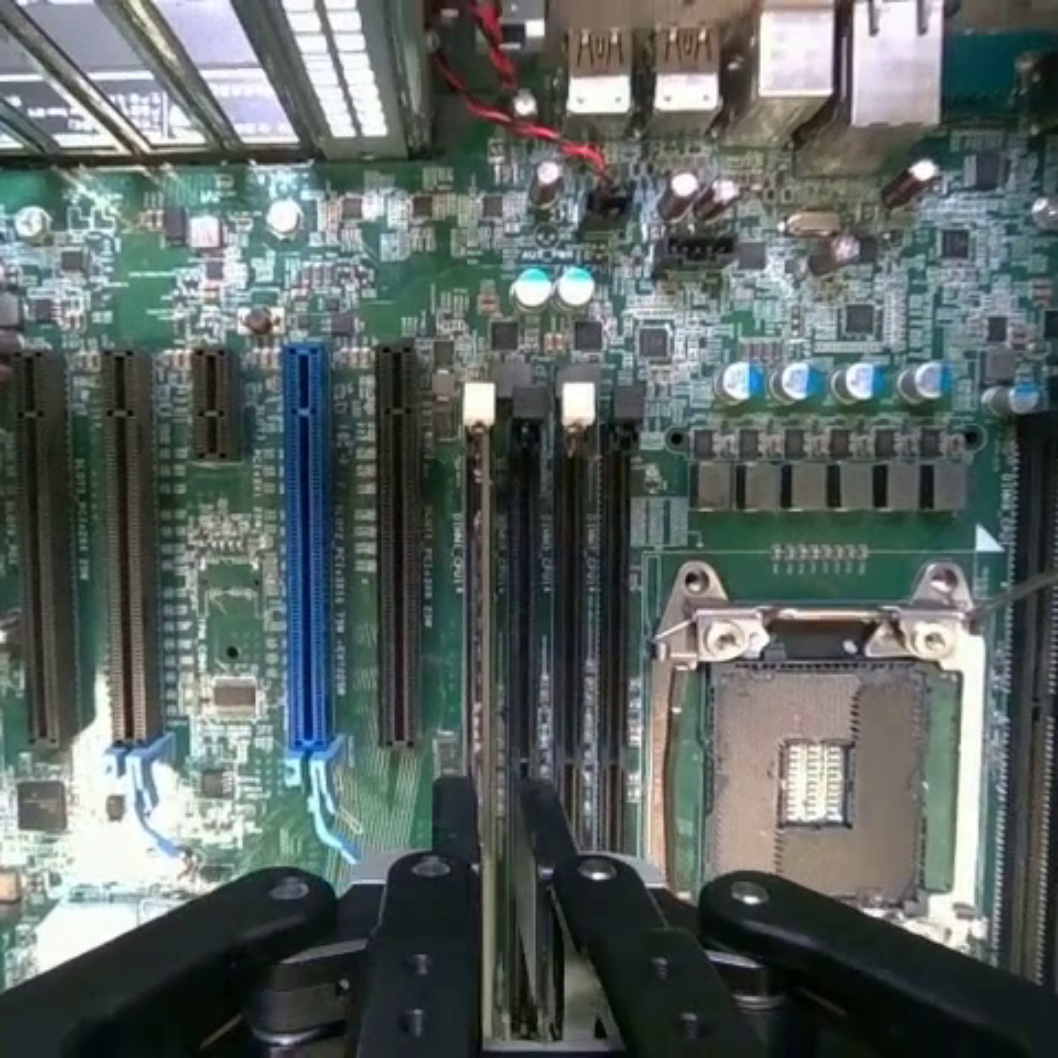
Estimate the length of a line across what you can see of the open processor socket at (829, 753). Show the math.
Actual size ≈ 7.6 cm
Endpoints: (654, 752), (982, 755)
Apparent size = √((982 − 654)² + (755 − 752)²) = 328 px
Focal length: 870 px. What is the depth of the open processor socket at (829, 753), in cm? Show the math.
Distance from the camera = focal length × actual size ÷ apparent size = 870 × 7.6 ÷ 328 = 20.2 cm
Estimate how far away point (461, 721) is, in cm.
20.2
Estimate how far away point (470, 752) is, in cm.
20.1
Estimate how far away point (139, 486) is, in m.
0.196
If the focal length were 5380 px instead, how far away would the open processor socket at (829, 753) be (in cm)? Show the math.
Distance from the camera = focal length × actual size ÷ apparent size = 5380 × 7.6 ÷ 328 = 124.7 cm
